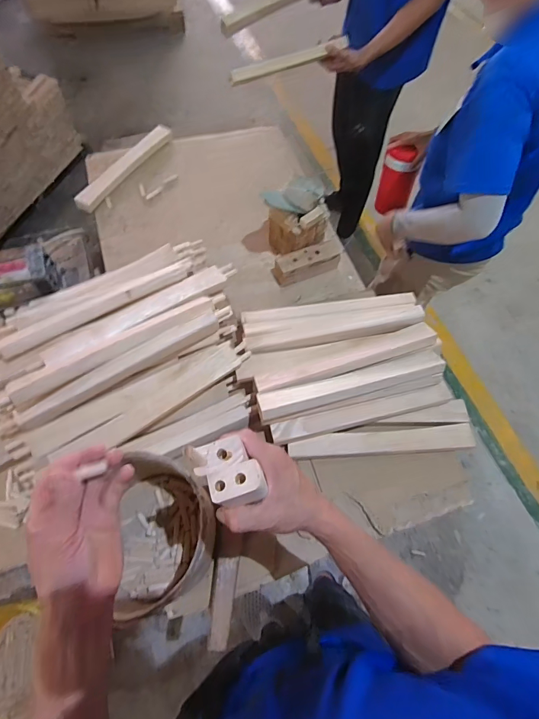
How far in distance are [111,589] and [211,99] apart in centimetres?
261.3

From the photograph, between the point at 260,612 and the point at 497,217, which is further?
the point at 260,612

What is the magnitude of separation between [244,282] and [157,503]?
1.701ft

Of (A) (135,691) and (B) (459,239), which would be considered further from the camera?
(A) (135,691)

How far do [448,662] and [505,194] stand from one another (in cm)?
75.9

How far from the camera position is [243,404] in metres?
0.761

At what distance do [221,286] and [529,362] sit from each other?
4.884ft

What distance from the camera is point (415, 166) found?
1065 mm

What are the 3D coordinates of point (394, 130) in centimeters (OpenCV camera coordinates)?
(46.5, -84.9, 143.3)

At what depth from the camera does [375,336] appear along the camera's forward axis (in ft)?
2.584

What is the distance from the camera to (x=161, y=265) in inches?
33.81

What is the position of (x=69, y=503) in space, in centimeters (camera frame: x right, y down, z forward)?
(-17.7, 12.7, 34.3)

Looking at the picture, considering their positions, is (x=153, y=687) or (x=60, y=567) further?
(x=153, y=687)

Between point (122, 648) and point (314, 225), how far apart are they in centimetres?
133.7

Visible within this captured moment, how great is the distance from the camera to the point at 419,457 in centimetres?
74.7

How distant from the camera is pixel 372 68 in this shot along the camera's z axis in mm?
1252

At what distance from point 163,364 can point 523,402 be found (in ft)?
5.291

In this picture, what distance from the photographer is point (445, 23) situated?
3.973 feet

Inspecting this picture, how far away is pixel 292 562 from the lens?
2.230 feet

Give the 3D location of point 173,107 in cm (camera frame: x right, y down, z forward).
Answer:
(-57.9, -151.7, 232.5)

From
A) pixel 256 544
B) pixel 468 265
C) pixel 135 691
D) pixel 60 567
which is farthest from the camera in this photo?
pixel 135 691

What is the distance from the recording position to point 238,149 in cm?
111.7

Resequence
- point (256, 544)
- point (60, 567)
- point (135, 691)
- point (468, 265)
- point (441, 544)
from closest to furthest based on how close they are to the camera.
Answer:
point (60, 567) < point (256, 544) < point (468, 265) < point (135, 691) < point (441, 544)
